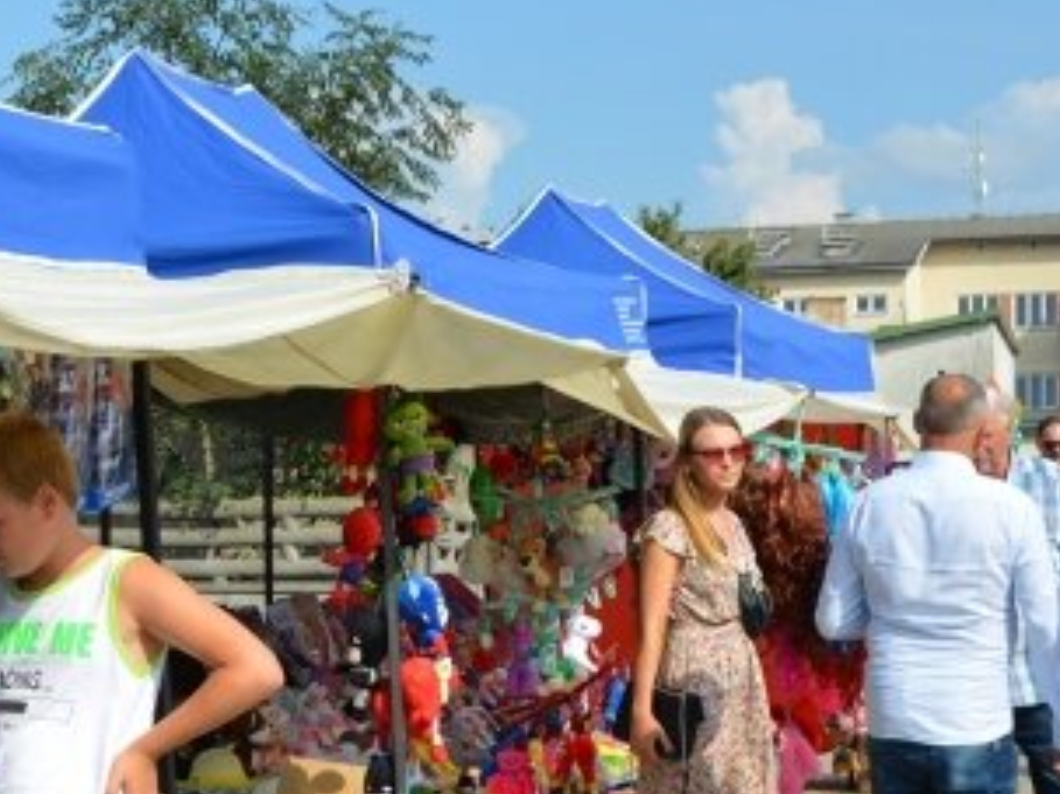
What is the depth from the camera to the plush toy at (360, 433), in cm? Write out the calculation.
Opposite edges: (362, 391), (358, 488)
True span across the view ~ 34.6 cm
Apparent span = sqrt((362 - 358)**2 + (488 - 391)**2) = 97 px
Focal length ~ 2430 px
Depth = focal length * true span / apparent span = 2430 * 34.6 / 97 = 866.8 cm
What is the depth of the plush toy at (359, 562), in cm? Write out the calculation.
Opposite edges: (364, 504), (353, 607)
True span across the view ~ 37.9 cm
Apparent span = sqrt((364 - 353)**2 + (607 - 504)**2) = 104 px
Depth = focal length * true span / apparent span = 2430 * 37.9 / 104 = 885.5 cm
